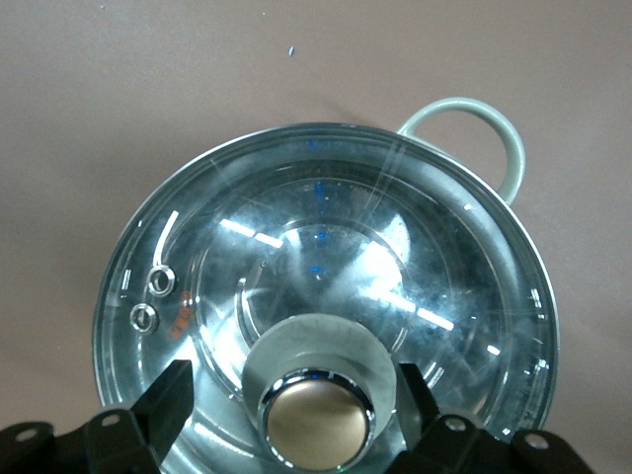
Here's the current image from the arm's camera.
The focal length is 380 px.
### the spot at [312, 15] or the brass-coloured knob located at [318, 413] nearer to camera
brass-coloured knob located at [318, 413]

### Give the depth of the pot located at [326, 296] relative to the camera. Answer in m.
0.216

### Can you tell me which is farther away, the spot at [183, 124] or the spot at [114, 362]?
spot at [183, 124]

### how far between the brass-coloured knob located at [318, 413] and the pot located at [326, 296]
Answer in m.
0.084

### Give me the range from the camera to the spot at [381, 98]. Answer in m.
0.307

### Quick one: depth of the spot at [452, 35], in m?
0.299

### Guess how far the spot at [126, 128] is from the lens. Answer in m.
0.314

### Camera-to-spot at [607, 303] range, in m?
0.326

